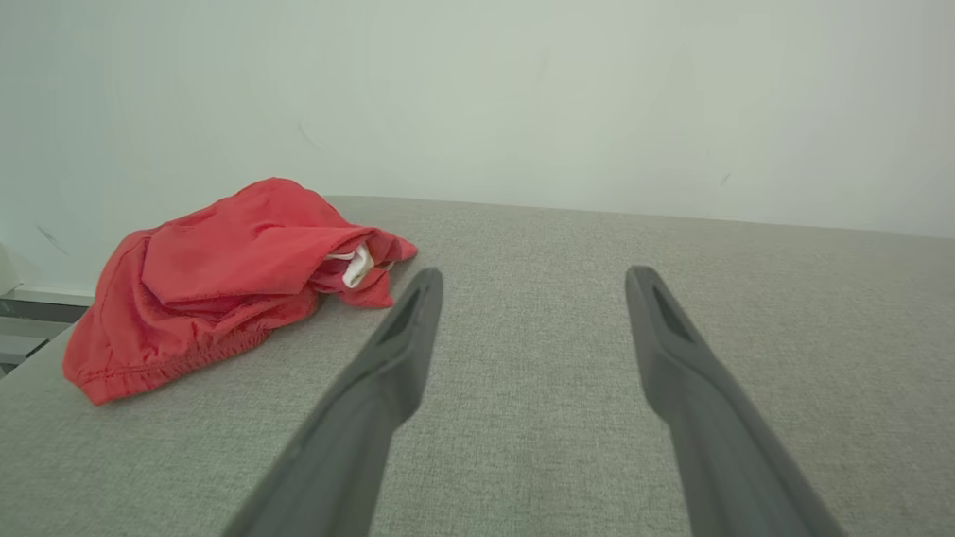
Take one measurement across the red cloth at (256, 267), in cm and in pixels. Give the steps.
Real size ≈ 17.9 cm
Edges: (73, 332), (369, 228)
Apparent size = √((369 - 73)² + (332 - 228)²) = 314 px
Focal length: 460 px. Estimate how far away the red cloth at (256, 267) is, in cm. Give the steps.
Depth = focal length × real size / apparent size = 460 × 17.9 / 314 = 26.2 cm
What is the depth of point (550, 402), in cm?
24.8
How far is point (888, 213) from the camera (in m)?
0.656
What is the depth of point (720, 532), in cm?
6.2
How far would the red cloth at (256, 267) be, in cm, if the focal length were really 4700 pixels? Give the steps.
Depth = focal length × real size / apparent size = 4700 × 17.9 / 314 = 267.9 cm
